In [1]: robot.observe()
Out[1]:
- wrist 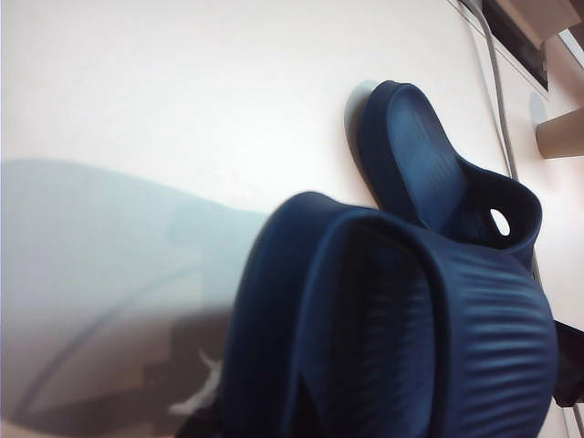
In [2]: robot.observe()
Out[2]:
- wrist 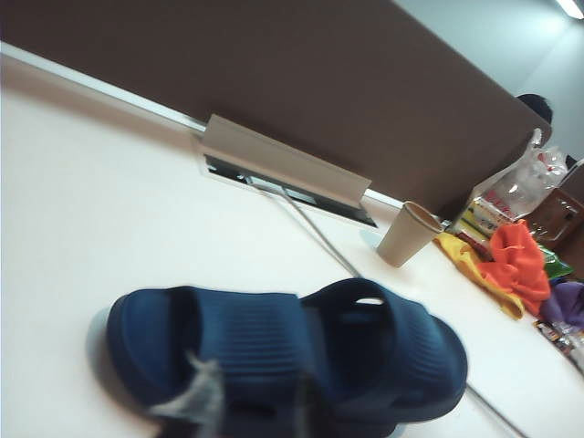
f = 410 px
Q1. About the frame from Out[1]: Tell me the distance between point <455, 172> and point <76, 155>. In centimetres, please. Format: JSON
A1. {"answer_cm": 30.2}

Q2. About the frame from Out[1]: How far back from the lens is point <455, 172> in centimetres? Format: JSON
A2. {"answer_cm": 36.9}

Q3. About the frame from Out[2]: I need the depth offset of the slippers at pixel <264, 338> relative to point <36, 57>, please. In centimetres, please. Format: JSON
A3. {"answer_cm": -27.2}

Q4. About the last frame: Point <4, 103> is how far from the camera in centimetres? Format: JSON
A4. {"answer_cm": 48.0}

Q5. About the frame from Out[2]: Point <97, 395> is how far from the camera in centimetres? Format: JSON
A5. {"answer_cm": 27.7}

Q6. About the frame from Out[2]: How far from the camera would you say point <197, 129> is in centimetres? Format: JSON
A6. {"answer_cm": 71.9}

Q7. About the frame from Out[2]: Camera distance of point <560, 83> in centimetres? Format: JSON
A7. {"answer_cm": 402.4}

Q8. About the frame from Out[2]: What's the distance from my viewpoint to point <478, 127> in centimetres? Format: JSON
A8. {"answer_cm": 89.8}

